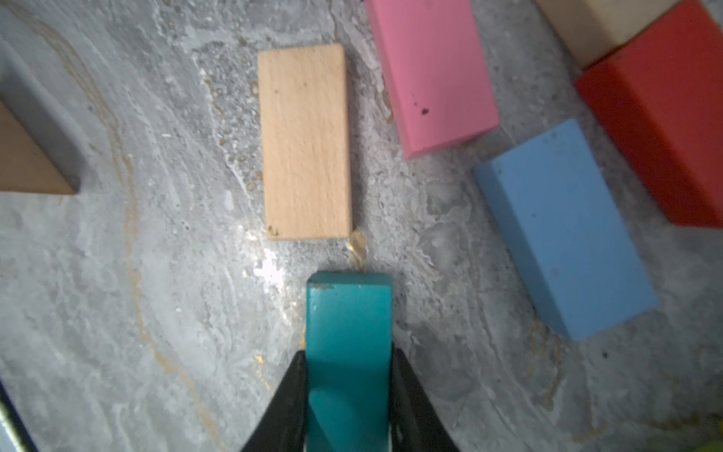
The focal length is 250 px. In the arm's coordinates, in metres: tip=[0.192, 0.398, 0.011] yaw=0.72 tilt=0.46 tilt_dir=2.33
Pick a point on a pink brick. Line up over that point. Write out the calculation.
Pink brick: pixel (425, 32)
Where the gripper would land: (351, 365)
Gap right in the picture: about 0.022 m
Gap up in the picture: about 0.106 m
Picture right, in the arm's axes = (cos(yaw), sin(yaw)) = (cos(0.72), sin(0.72)) = (0.752, 0.659)
Picture up, in the arm's axes = (-sin(yaw), cos(yaw)) = (-0.659, 0.752)
Move = gap right * picture right + gap up * picture up = 0.022 * (0.752, 0.659) + 0.106 * (-0.659, 0.752) = (-0.053, 0.094) m
New position = tip + move = (0.192, 0.398) + (-0.053, 0.094) = (0.139, 0.492) m
Distance to move = sqrt((-0.053)^2 + 0.094^2) = 0.108 m
Already lined up (within 0.02 m)? 0.108 >= 0.02, so no
